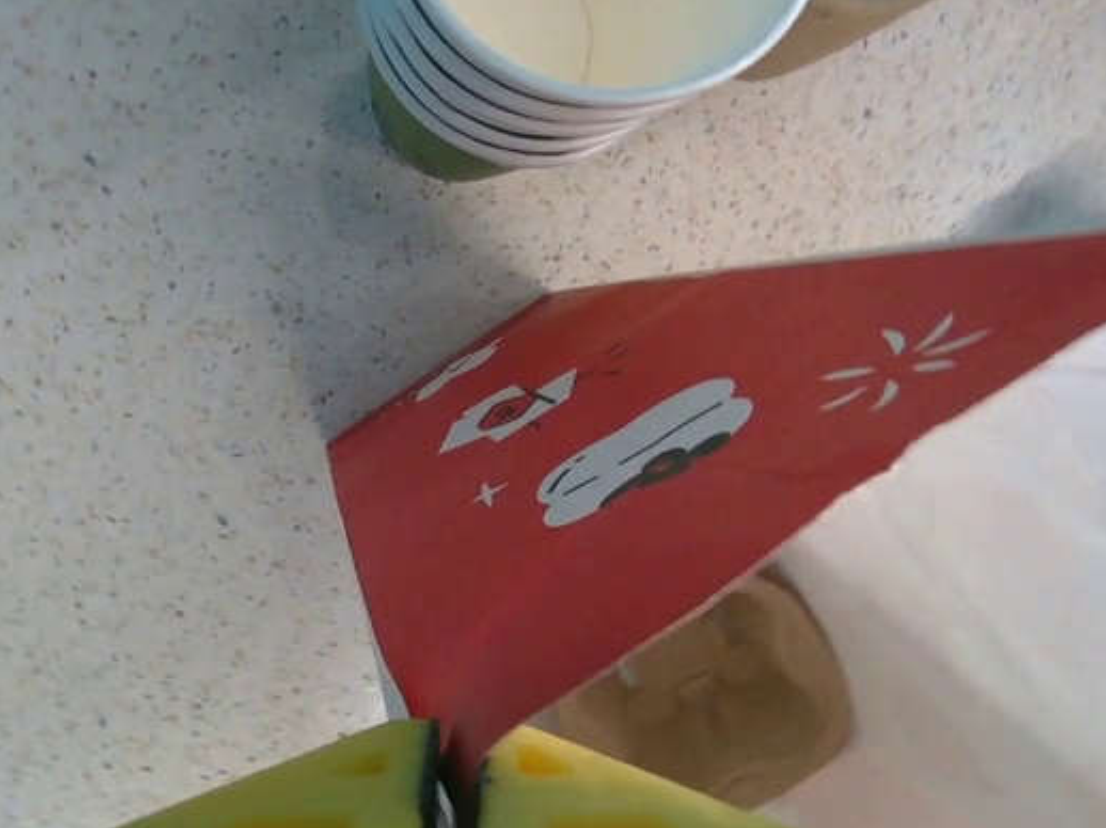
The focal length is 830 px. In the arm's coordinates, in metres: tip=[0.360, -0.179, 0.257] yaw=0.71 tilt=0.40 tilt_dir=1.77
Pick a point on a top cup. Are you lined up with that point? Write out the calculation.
Top cup: at (575, 24)
Going straight down, the gripper lands at: (331, 467)
Error right in the picture ≈ 0.090 m
Error up in the picture ≈ 0.164 m
Picture right, in the arm's axes = (cos(yaw), sin(yaw)) = (cos(0.71), sin(0.71)) = (0.758, 0.652)
Picture up, in the arm's axes = (-sin(yaw), cos(yaw)) = (-0.652, 0.758)
Move = error right × picture right + error up × picture up = 0.090 × (0.758, 0.652) + 0.164 × (-0.652, 0.758) = (-0.039, 0.183) m
New position = tip + move = (0.360, -0.179) + (-0.039, 0.183) = (0.321, 0.004) m
Length of the move = √((-0.039)² + 0.183²) = 0.187 m
Lined up (within 0.02 m)? 0.187 ≥ 0.02, so no
